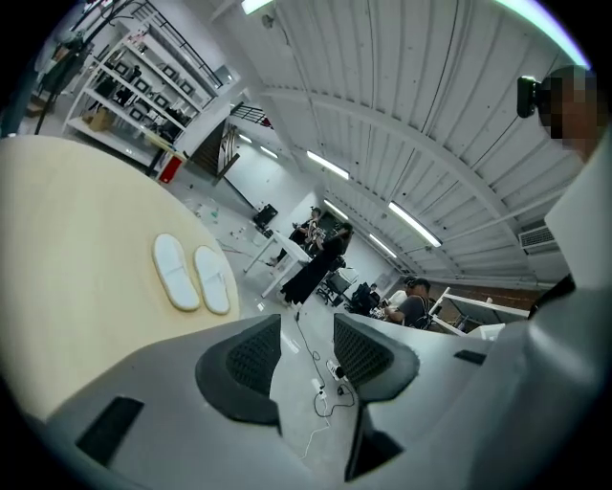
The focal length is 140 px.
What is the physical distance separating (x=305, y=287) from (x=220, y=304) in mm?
1804

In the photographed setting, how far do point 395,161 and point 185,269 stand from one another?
293.4 cm

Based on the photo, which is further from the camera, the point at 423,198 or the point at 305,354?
the point at 423,198

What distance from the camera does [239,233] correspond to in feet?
10.561

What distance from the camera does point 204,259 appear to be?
0.436 meters

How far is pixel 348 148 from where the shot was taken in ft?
8.799

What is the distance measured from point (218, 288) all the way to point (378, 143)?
9.345 ft

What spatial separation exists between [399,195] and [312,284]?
2588mm

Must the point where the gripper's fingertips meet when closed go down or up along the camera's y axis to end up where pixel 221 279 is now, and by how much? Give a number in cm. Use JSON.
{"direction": "down", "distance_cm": 5.9}

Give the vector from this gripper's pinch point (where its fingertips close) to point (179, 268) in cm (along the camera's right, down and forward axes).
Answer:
(-37.8, 1.0, 22.3)

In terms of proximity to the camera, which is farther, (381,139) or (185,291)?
(381,139)

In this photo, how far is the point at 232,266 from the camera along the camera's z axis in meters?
1.995

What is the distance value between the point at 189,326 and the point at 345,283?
13.503 feet

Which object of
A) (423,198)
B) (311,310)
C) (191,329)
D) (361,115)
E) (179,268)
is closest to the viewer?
(191,329)

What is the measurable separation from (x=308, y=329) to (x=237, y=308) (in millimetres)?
2112

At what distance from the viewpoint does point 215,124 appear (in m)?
3.385

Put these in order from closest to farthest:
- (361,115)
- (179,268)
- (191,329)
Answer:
(191,329)
(179,268)
(361,115)

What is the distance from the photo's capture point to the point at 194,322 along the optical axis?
0.267 metres

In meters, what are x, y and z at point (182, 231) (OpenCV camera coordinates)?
(-0.502, -0.061, 0.469)

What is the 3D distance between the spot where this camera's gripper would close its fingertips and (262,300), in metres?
2.031

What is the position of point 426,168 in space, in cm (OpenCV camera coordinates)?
(177.5, -117.0, 167.1)

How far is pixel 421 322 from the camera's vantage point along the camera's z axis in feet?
4.009

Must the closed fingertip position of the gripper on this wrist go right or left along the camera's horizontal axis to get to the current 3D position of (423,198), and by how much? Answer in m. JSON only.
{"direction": "right", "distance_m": 2.116}

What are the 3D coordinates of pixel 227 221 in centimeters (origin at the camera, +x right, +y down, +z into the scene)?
(-192.9, -59.2, 315.9)

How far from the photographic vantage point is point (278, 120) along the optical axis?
324.0 cm

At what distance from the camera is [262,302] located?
187.2 cm

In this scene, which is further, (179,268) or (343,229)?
(343,229)
